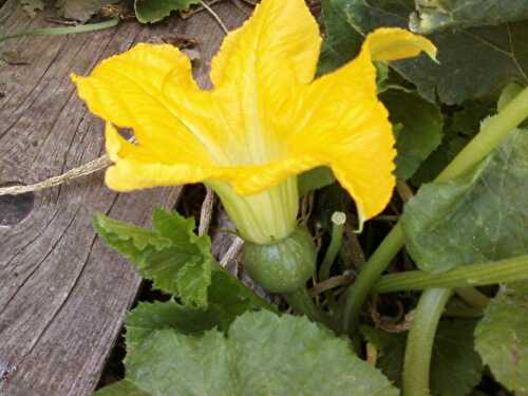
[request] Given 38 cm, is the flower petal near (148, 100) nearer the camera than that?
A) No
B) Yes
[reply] A) No
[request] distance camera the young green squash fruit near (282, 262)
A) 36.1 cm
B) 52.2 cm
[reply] B) 52.2 cm
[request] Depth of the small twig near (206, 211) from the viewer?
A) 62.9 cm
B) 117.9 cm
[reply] A) 62.9 cm
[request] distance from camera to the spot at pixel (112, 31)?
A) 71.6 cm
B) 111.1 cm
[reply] A) 71.6 cm
